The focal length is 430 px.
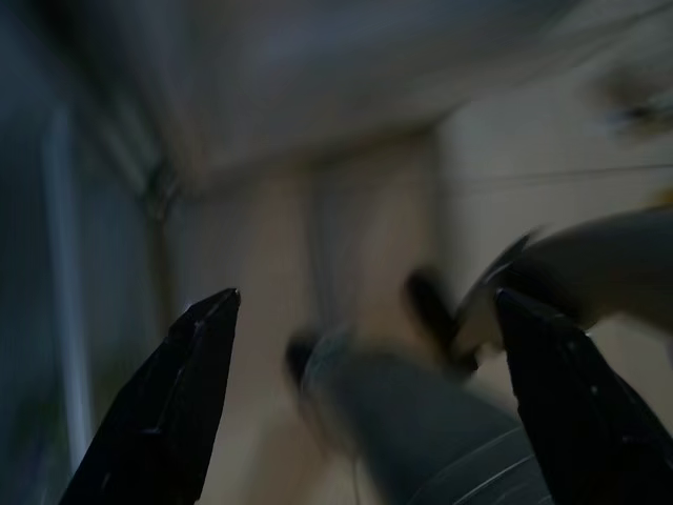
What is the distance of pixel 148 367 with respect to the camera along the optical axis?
0.078m

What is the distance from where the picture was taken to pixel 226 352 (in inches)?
4.05

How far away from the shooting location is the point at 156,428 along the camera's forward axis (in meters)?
0.068

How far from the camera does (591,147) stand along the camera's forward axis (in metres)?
0.852

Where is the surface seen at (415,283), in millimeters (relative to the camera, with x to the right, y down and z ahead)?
(108, 46, 614)

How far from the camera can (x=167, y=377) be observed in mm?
76

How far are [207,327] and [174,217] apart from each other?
0.637 m

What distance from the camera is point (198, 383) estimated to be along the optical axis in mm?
83

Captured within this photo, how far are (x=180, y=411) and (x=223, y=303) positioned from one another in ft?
0.104

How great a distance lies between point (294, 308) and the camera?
0.688 m

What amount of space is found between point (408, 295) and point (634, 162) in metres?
0.571

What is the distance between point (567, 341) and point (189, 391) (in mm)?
72

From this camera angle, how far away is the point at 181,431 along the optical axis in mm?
74

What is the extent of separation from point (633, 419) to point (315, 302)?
64.2 cm

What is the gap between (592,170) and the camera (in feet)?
2.777

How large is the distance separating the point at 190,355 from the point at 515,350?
71 mm

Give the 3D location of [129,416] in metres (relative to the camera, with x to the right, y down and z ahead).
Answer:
(-0.034, 0.027, 0.070)

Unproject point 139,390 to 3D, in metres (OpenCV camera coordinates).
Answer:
(-0.035, 0.024, 0.074)
